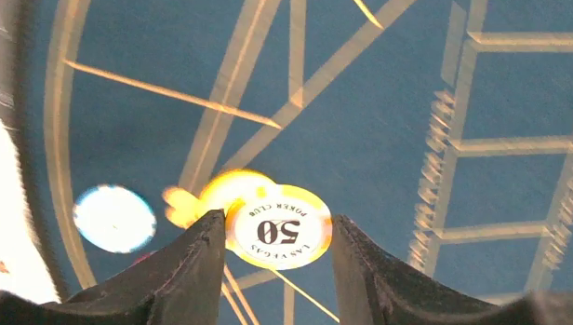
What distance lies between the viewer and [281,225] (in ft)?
0.46

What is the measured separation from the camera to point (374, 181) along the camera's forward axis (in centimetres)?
24.7

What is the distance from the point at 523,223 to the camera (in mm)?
277

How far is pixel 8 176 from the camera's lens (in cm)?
21.3

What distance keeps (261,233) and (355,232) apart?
37 millimetres

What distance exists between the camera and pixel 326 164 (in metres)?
0.24

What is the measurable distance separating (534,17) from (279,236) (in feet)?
0.64

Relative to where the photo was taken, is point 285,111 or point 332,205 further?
point 332,205

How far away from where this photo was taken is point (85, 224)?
228 mm

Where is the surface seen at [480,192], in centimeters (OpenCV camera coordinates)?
(12.7, 2.0, 26.2)

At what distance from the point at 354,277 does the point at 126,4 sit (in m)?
0.17

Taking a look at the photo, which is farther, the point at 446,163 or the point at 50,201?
the point at 446,163

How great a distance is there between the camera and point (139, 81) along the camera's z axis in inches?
8.04

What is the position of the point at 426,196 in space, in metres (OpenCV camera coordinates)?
(0.089, 0.022, 0.257)

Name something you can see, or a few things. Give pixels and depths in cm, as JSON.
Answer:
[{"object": "dark-blue mat", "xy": [456, 85], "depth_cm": 23.1}, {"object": "white chip", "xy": [113, 218], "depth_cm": 22.9}, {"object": "blurred yellow button disc", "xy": [228, 189], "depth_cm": 22.8}]

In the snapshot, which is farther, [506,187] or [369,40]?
[506,187]

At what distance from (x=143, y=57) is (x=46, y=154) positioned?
2.93 inches

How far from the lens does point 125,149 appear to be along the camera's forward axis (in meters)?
0.22
